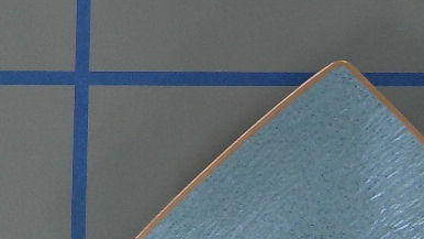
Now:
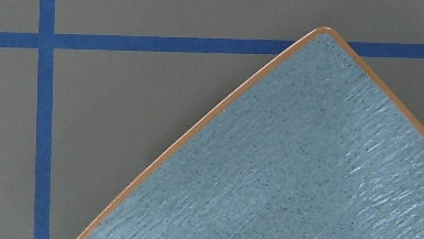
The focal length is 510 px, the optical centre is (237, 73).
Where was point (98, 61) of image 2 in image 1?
[129, 95]
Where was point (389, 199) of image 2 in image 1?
[409, 225]
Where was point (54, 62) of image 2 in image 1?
[89, 97]
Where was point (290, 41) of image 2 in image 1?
[310, 73]
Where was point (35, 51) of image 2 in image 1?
[72, 87]
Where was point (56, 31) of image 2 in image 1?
[91, 69]
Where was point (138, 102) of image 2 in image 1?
[167, 134]
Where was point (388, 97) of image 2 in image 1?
[404, 126]
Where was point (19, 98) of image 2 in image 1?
[57, 132]
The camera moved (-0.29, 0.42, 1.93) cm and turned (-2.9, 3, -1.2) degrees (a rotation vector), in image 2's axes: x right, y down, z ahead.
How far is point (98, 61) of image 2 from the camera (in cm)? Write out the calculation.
In image 1: (129, 95)
Lens distortion: small
With the camera's turn undone = (129, 95) rotated by (2.9, -3, 1.2) degrees = (101, 67)
Shift in y = 67 - 61 = 6 px, too small to triangulate
Estimated depth: about 34.7 cm
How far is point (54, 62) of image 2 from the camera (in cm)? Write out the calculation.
In image 1: (89, 97)
Lens distortion: small
With the camera's turn undone = (89, 97) rotated by (2.9, -3, 1.2) degrees = (60, 68)
Shift in x = 60 - 54 = 6 px, too small to triangulate
Estimated depth: about 34.5 cm
